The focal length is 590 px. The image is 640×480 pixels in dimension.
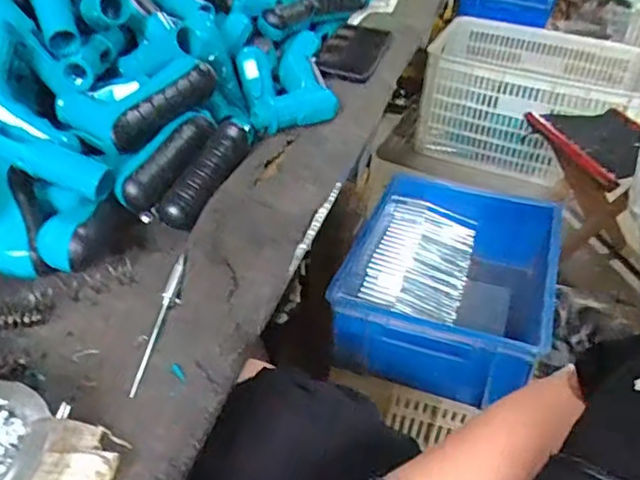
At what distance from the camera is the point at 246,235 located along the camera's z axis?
1.532 feet

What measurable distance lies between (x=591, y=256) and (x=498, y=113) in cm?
50.5

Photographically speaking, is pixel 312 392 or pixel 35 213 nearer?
pixel 35 213

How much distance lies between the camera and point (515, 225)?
3.110ft

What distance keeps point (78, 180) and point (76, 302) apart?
3.78 inches

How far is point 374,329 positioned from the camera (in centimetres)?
71.0

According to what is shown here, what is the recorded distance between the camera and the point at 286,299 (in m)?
1.069

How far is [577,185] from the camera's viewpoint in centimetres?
137.4

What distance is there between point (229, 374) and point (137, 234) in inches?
6.56

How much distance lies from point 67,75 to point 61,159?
10.9cm

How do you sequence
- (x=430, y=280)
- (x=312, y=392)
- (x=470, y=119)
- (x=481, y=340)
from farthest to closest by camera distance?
(x=470, y=119)
(x=430, y=280)
(x=481, y=340)
(x=312, y=392)

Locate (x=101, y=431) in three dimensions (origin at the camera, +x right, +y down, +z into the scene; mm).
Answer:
(-124, 109, 332)

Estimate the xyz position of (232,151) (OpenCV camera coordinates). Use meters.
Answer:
(-0.074, -0.075, 0.498)

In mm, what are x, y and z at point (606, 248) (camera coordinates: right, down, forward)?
(722, 22, 1474)

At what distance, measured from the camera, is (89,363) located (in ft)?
1.244

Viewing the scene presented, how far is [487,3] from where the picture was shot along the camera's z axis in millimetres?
1992

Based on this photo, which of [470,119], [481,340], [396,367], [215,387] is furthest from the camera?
[470,119]

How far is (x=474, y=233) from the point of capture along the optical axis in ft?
3.139

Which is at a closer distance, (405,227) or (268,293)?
(268,293)

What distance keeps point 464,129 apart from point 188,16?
4.285ft

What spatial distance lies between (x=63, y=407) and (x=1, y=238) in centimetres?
15.3

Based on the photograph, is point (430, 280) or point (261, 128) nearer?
point (261, 128)

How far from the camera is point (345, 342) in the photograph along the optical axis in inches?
29.59
